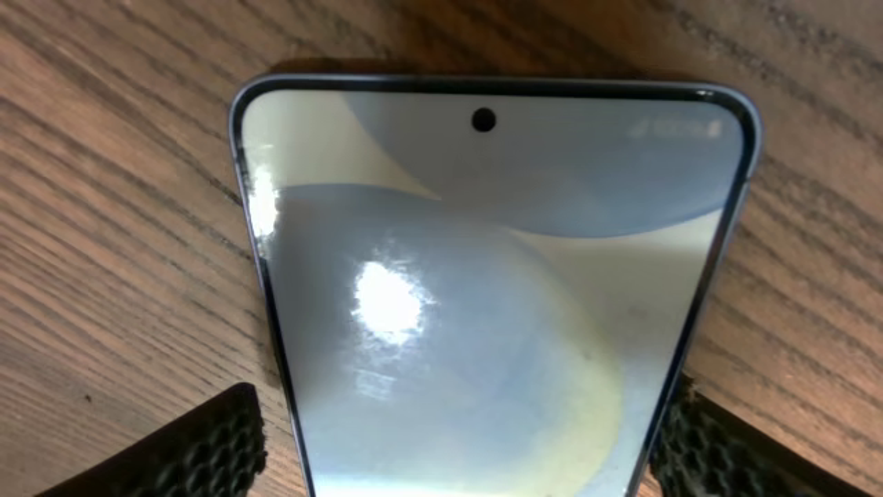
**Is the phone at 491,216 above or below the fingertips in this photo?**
above

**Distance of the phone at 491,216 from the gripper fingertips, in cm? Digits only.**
4.6

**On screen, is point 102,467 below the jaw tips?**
yes

